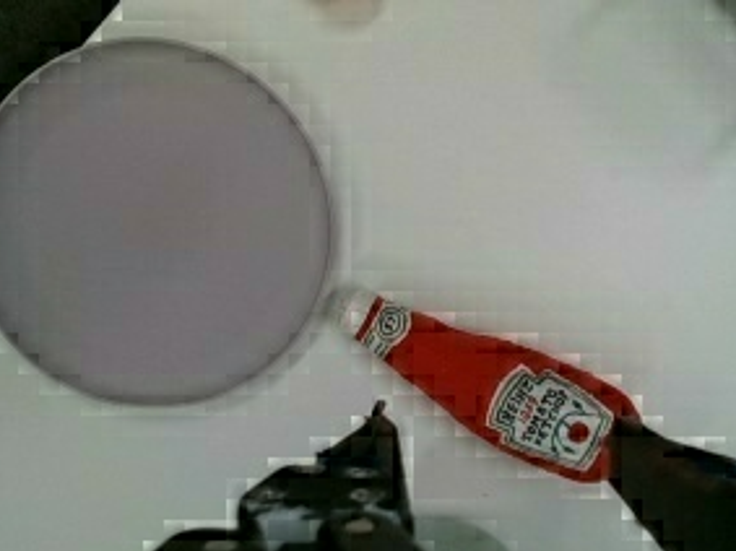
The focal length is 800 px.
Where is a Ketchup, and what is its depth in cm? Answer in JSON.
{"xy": [529, 404], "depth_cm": 52.3}
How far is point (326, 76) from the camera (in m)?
0.56
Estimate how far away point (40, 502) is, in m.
0.55
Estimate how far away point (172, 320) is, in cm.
53.0
